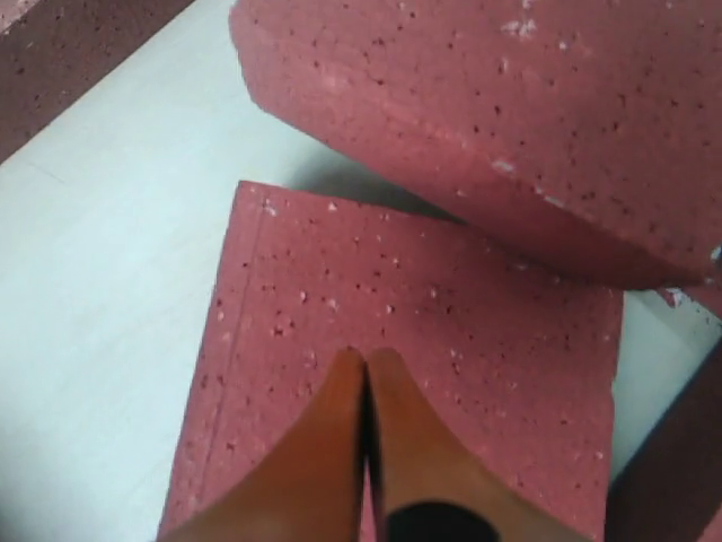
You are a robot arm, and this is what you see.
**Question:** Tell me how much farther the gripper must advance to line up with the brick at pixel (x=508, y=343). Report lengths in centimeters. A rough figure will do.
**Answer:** 4cm

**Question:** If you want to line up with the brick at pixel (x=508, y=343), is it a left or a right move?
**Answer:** right

